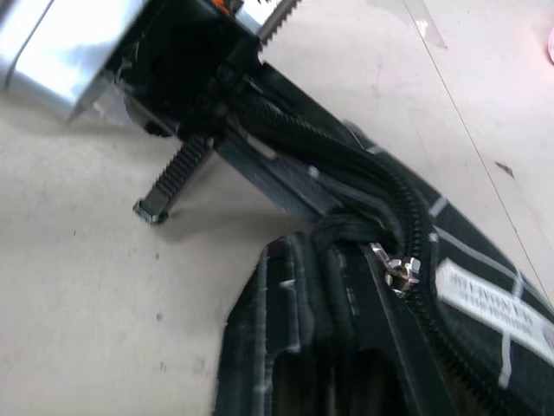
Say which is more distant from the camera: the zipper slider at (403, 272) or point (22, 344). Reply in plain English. In terms of distance to the camera, between the zipper slider at (403, 272) and point (22, 344) the larger belongs to point (22, 344).
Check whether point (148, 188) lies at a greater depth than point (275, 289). yes
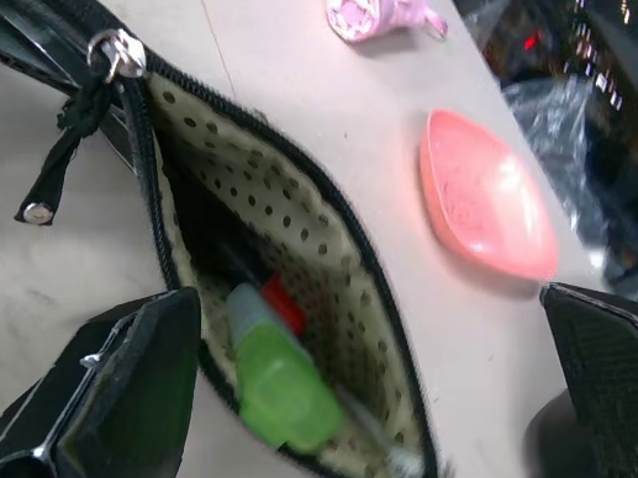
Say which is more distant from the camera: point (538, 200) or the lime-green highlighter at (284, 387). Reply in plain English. In terms of distance to the camera, between point (538, 200) and the lime-green highlighter at (284, 387) the larger belongs to point (538, 200).
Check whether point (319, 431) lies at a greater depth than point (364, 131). no
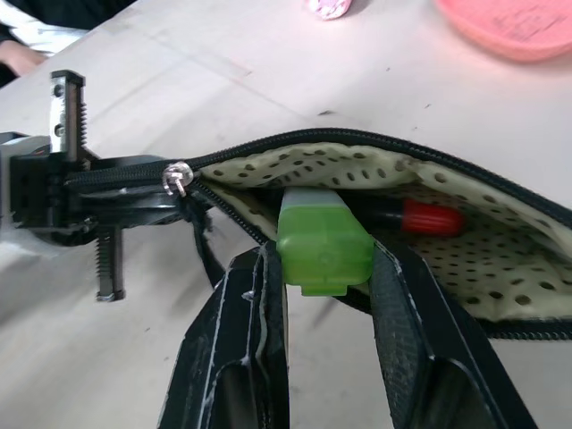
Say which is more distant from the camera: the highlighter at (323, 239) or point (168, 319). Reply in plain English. In terms of distance to the camera, between the highlighter at (323, 239) and point (168, 319) the larger belongs to point (168, 319).
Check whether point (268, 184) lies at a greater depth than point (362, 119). no
